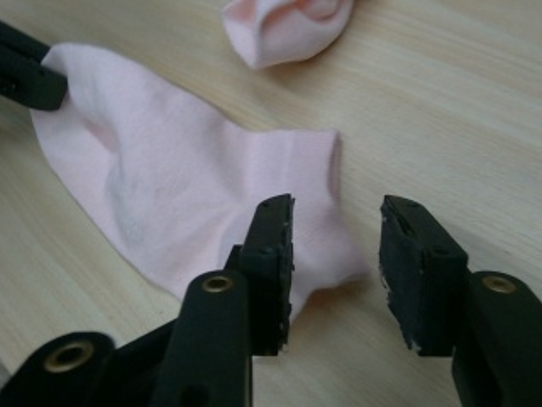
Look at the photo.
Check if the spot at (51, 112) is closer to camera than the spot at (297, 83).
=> No
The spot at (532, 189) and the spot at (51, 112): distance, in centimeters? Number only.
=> 21.9
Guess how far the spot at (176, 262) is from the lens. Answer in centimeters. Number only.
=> 14.2
